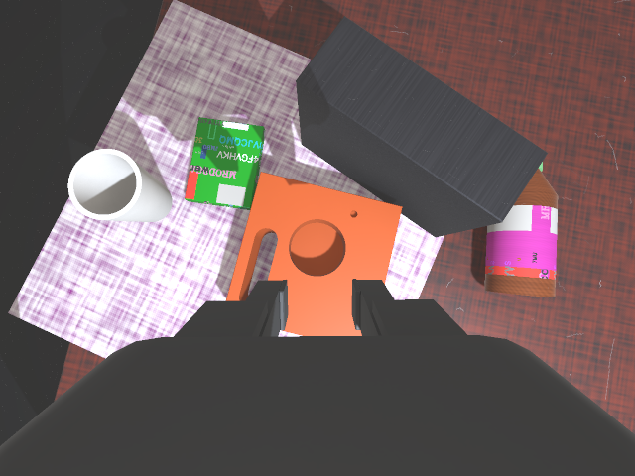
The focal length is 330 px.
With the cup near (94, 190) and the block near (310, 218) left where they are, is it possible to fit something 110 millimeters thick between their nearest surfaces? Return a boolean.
False

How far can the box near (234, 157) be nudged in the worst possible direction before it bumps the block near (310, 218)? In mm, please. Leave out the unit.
6

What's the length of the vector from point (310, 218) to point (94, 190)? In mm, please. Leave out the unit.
176

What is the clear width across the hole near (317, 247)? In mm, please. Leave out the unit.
48

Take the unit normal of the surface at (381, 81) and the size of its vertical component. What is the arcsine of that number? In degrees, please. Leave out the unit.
90

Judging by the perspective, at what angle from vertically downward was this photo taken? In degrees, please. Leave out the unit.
5

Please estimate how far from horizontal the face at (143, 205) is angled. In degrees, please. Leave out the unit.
84

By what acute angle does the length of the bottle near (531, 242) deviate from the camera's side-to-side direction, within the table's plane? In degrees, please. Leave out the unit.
85

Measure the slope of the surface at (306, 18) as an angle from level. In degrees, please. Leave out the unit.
0

